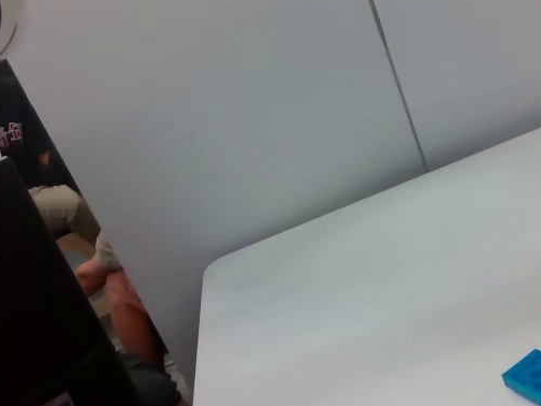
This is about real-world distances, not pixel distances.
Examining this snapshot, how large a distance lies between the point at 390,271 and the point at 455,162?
0.735 feet

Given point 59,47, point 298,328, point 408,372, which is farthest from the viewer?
point 59,47

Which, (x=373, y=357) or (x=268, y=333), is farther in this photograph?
(x=268, y=333)

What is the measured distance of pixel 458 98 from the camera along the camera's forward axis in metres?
0.759

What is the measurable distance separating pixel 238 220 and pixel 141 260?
0.126 meters

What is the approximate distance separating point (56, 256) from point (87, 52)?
0.731 ft

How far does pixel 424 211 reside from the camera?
68.2 cm

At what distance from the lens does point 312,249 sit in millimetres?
704

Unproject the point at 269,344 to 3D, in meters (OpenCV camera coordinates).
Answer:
(0.000, 0.124, 0.573)

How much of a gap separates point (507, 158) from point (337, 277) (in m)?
0.249

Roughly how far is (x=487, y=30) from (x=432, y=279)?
0.333 metres

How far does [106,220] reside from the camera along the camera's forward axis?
2.526 ft

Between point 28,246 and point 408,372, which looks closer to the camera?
point 408,372

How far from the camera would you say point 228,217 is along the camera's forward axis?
78.1 centimetres

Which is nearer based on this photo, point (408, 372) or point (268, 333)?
point (408, 372)

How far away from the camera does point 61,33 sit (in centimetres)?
69.3

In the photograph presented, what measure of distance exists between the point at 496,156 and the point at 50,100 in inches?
19.58

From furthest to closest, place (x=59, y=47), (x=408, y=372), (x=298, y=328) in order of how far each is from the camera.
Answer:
(x=59, y=47) → (x=298, y=328) → (x=408, y=372)

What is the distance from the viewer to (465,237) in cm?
60.0

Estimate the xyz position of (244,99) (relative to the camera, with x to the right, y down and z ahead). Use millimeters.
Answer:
(-30, -117, 733)

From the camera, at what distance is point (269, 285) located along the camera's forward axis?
672mm

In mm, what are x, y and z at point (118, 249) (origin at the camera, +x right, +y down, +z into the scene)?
(-179, 55, 783)

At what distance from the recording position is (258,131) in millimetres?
748
